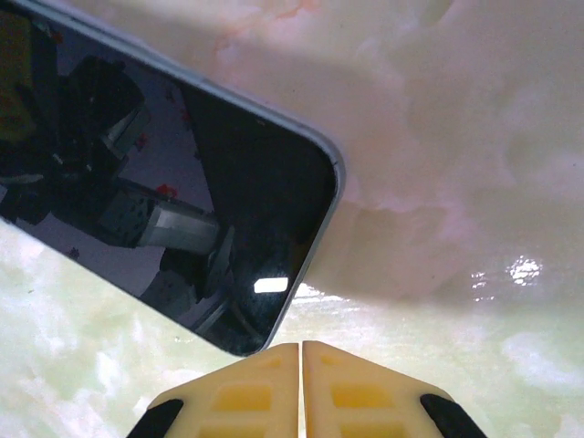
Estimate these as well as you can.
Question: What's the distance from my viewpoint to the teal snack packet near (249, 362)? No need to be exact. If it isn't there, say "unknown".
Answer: unknown

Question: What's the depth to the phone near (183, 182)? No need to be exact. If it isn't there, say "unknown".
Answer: 4 inches.

